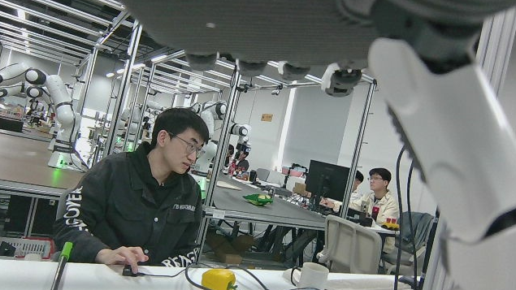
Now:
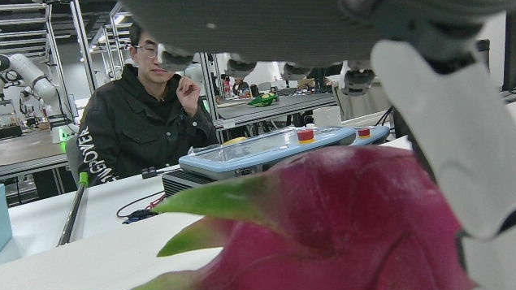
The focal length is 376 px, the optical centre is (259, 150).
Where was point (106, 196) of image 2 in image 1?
[83, 287]
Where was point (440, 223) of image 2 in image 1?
out of view
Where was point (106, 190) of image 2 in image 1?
[84, 278]
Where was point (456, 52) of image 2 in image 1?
on the gripper
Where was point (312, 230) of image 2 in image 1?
out of view
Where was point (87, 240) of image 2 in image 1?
out of view
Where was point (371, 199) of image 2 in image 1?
out of view
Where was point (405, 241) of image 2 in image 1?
out of view
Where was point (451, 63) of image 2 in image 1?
on the gripper
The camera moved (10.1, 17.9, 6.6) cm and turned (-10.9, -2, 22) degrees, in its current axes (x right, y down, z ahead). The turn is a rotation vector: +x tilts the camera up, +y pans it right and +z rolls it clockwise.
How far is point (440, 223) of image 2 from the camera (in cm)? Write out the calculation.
Match in image 1: out of view, so can't triangulate
Depth ≈ 12.6 cm
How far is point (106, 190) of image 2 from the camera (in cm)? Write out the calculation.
Match in image 1: (84, 278)
Lens distortion: small
With the camera's turn undone = (84, 278) rotated by (10.9, 2, -22) degrees = (152, 252)
Shift in y = 252 − 190 = 62 px
Pixels from centre = 252 − 150 = 102 px
Depth = (focal length × move down − pixels from centre × move ahead) ÷ shift = (376 × 17.9 − 102 × 6.6) ÷ 62 = (6730.4 − 673.2) ÷ 62 = 6057.2 ÷ 62 = 97.7 cm
